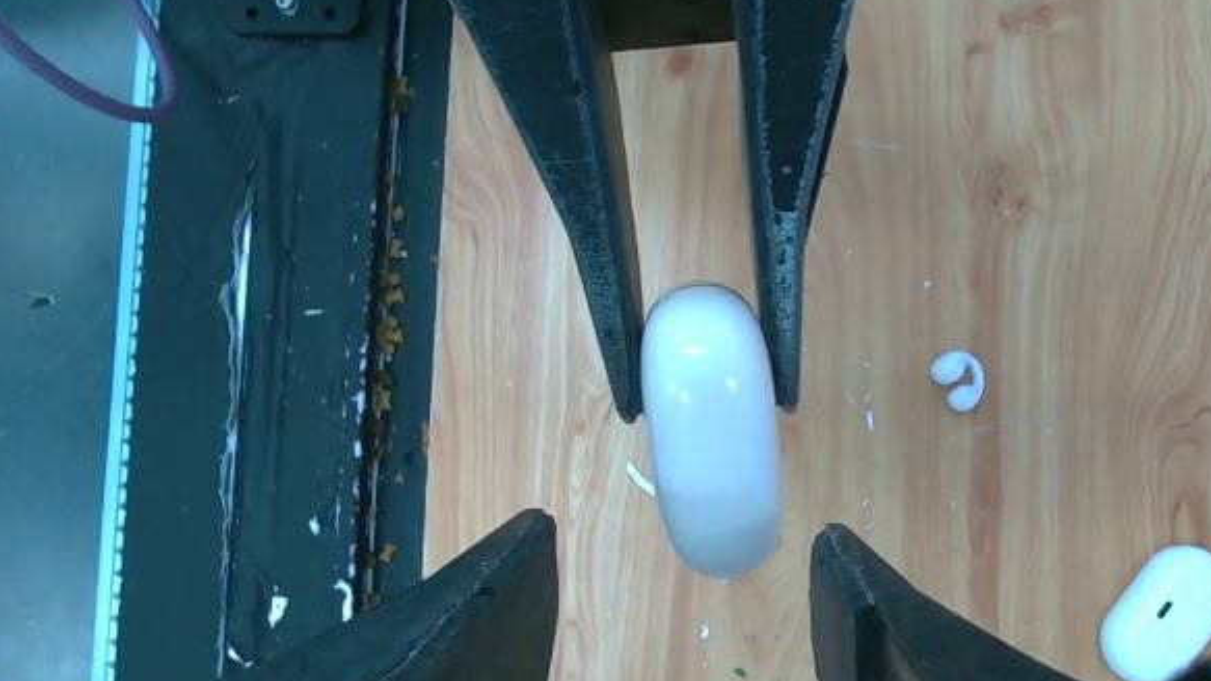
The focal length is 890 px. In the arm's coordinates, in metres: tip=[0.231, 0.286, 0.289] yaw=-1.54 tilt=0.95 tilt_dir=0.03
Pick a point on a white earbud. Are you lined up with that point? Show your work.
White earbud: pixel (954, 364)
Spot straight below the gripper: (681, 538)
Offset right in the image ≈ 0.111 m
Offset up in the image ≈ 0.068 m
Image right, in the arm's axes = (cos(yaw), sin(yaw)) = (cos(-1.54), sin(-1.54)) = (0.031, -1.000)
Image up, in the arm's axes = (-sin(yaw), cos(yaw)) = (1.000, 0.031)
Move = offset right · image right + offset up · image up = 0.111 · (0.031, -1.000) + 0.068 · (1.000, 0.031) = (0.071, -0.109) m
New position = tip + move = (0.231, 0.286) + (0.071, -0.109) = (0.302, 0.177) m
Length of the move = √(0.071² + (-0.109)²) = 0.130 m
Lined up (within 0.02 m)? 0.130 ≥ 0.02, so no
